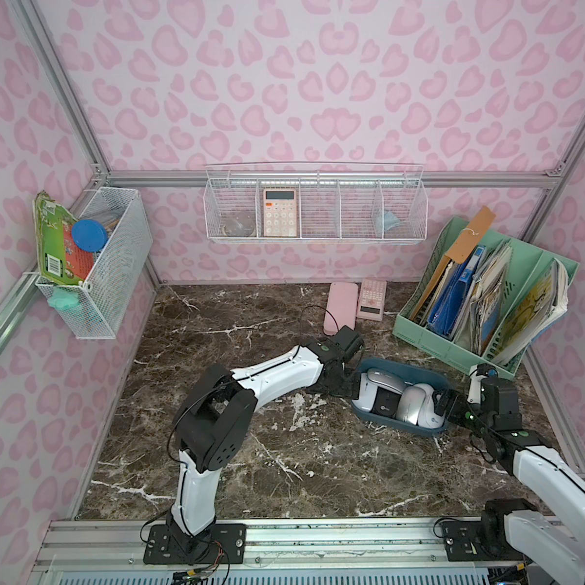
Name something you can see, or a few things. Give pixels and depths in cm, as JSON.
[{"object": "mint green cloth", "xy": [63, 299], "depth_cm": 64.3}, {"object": "blue folder", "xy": [447, 302], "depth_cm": 96.1}, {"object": "yellow booklet", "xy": [551, 299], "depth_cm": 82.3}, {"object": "brown envelope folder", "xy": [466, 246], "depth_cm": 84.5}, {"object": "pink calculator in basket", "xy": [279, 205], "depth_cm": 95.6}, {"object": "magazines stack", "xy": [488, 285], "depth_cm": 89.7}]
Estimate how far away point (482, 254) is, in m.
0.973
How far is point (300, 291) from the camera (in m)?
1.213
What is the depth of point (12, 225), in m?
0.683
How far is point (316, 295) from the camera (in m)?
1.193
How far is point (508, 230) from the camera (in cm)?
111.6
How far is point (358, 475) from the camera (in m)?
0.836
